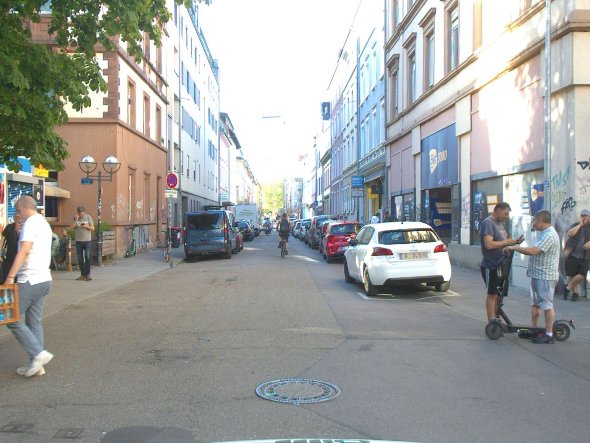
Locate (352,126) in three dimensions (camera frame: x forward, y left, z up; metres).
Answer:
(44.18, -4.29, 6.73)

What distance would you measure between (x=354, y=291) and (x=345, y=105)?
37.4 m

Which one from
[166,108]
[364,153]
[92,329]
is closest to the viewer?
[92,329]

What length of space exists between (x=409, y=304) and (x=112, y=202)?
49.4 ft

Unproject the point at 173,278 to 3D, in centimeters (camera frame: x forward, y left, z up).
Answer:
(1551, 317, -141)

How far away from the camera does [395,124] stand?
92.8 feet

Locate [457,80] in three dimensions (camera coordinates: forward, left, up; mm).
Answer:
(18938, -5149, 4275)

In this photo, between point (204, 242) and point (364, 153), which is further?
point (364, 153)

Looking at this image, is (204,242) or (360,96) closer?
(204,242)

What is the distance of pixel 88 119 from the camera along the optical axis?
2267 centimetres

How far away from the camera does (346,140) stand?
159 ft

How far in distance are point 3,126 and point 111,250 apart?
11.2 meters

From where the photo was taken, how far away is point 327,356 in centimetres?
690

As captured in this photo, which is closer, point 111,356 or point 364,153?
point 111,356

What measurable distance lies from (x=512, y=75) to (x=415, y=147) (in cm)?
956

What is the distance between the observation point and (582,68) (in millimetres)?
11436

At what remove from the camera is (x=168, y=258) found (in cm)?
2319

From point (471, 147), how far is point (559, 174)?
543 cm

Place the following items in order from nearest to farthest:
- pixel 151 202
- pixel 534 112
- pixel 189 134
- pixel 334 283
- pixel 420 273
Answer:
1. pixel 420 273
2. pixel 534 112
3. pixel 334 283
4. pixel 151 202
5. pixel 189 134

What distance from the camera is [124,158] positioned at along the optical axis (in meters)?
23.7

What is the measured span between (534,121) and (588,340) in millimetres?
6696

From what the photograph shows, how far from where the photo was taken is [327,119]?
71400mm

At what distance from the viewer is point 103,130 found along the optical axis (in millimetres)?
22785
